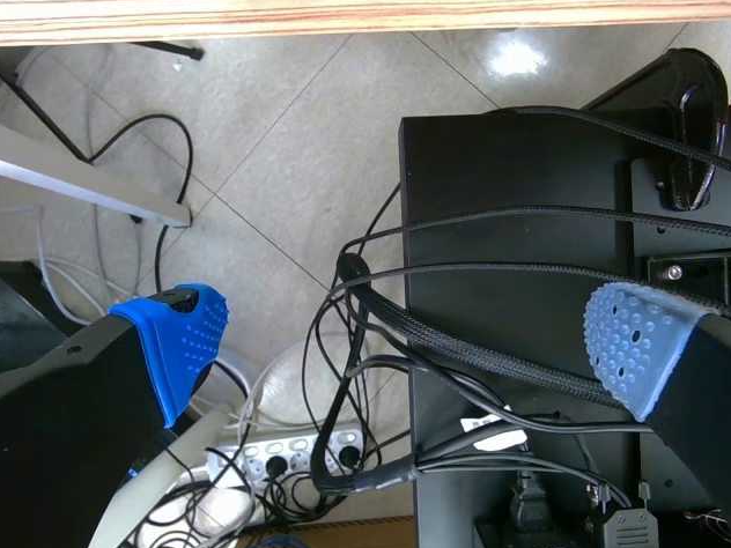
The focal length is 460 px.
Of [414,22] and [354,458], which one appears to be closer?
[414,22]

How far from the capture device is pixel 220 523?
792 mm

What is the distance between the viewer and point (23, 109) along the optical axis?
81.3 cm

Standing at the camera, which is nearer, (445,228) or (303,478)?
(445,228)

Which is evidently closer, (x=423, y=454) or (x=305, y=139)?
(x=423, y=454)

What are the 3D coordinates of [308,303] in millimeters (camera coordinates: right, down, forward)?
(-102, 53, 810)

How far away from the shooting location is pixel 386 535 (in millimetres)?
748

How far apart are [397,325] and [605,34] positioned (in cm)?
79.0

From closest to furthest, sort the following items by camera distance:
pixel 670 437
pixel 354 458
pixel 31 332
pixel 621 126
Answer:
pixel 670 437
pixel 621 126
pixel 31 332
pixel 354 458

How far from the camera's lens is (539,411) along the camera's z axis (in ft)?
1.03

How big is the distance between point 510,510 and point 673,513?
125 millimetres

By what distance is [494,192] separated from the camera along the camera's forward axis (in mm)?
321

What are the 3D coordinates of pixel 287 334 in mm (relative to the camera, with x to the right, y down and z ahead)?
(-139, 109, 810)

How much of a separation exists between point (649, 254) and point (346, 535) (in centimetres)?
68.0

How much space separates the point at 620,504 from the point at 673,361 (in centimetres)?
24.9

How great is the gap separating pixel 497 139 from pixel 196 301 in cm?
27.6

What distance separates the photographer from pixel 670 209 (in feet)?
1.03

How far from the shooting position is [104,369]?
0.07m

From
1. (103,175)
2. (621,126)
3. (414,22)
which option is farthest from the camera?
(103,175)

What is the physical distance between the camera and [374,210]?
2.663 feet

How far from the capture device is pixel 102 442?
0.248ft

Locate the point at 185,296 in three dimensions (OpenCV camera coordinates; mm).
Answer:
(-38, 5, 97)

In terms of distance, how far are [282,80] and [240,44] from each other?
0.10m
